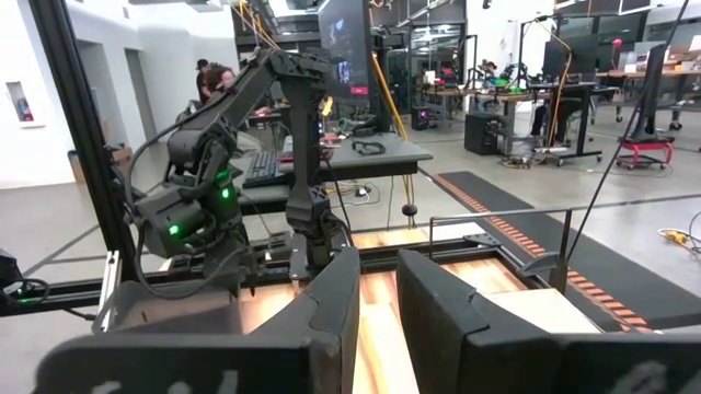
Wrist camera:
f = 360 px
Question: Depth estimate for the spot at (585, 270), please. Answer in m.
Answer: 2.184 meters

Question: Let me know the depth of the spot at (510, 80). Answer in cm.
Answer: 473.2 centimeters

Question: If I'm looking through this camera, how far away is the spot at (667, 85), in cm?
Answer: 479.5 centimeters

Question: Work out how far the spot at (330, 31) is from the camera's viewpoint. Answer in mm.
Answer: 1226 millimeters

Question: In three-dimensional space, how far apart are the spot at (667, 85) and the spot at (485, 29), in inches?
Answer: 100.9 inches

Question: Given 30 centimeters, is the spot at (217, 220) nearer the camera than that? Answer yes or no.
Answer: no

